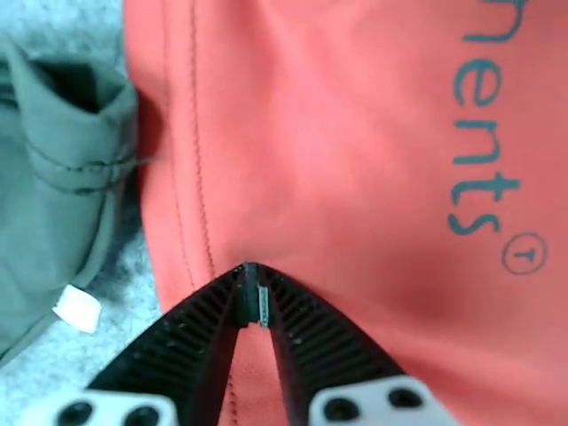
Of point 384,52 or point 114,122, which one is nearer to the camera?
point 114,122

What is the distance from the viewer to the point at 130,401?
0.243 feet

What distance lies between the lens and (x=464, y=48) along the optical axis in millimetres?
101

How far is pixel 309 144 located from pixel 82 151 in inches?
2.23

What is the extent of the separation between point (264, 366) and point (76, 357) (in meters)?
0.06

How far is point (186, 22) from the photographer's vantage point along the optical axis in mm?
97

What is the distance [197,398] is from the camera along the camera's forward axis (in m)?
0.08

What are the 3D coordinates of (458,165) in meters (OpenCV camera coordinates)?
(0.050, -0.012, 0.110)

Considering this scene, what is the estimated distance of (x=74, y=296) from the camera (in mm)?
115

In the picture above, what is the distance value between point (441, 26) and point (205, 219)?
0.256ft

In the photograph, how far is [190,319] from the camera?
9.9cm

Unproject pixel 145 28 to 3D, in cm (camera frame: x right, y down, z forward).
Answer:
(-3.1, -4.4, 9.9)

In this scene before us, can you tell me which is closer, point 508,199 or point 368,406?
point 368,406

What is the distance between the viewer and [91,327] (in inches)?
4.68

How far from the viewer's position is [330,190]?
11.3 cm

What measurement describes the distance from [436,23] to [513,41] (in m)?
0.02

